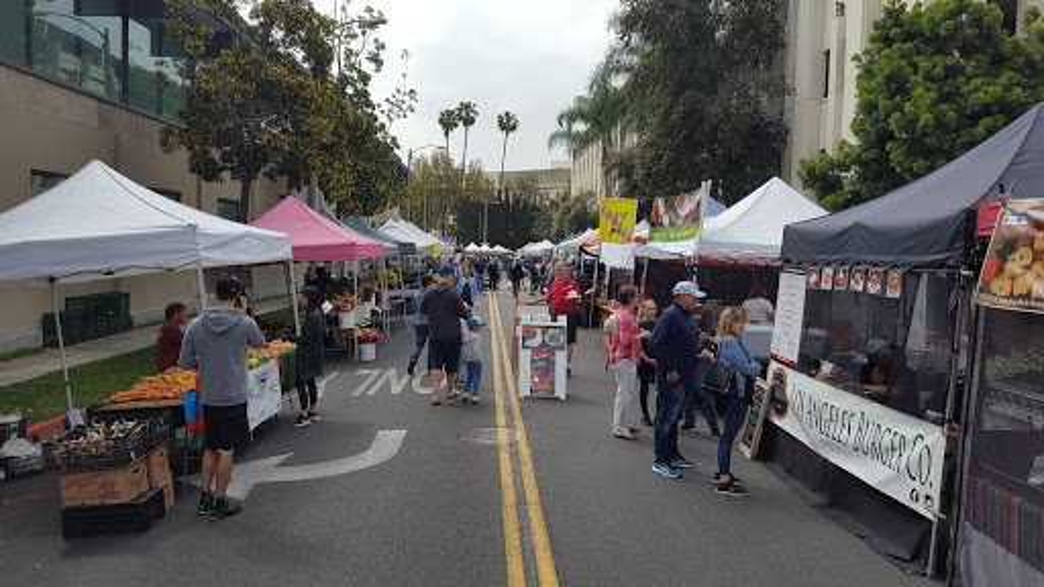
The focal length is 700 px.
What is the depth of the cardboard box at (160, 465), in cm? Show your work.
Edges: (157, 446), (163, 486)
Physical size: about 34.4 cm
Apparent size = sqrt((163 - 157)^2 + (486 - 446)^2) = 40 px
Depth = focal length * physical size / apparent size = 700 * 34.4 / 40 = 602.0 cm
